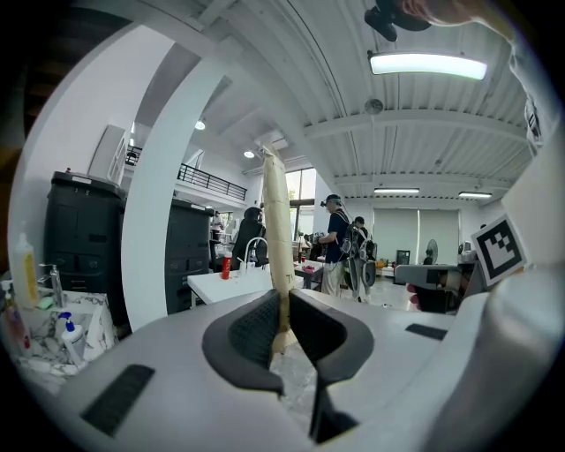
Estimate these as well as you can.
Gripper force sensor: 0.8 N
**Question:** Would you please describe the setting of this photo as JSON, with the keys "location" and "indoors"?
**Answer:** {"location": "large workshop-like room", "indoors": true}

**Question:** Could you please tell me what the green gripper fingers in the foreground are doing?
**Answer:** The gripper fingers are black, not green.

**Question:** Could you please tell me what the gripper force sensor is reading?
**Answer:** The gripper force sensor is reading 0.8 N.

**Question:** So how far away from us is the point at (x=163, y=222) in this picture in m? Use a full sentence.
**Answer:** The point at (x=163, y=222) has a depth from the camera of 0.51 meters.

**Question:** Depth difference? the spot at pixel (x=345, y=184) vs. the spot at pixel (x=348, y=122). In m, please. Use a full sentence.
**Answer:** The camera's distance to the spot at pixel (x=345, y=184) is greater than its distance to the spot at pixel (x=348, y=122) by 1.72 meters.

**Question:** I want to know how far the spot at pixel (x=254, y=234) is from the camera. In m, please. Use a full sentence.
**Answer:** Measured from the camera, the spot at pixel (x=254, y=234) is 1.60 meters away.

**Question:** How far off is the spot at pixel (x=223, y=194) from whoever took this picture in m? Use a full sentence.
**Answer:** Looking through the camera, the spot at pixel (x=223, y=194) is about 5.89 meters away.

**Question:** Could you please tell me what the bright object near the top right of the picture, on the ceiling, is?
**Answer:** It is a long fluorescent-style ceiling light.

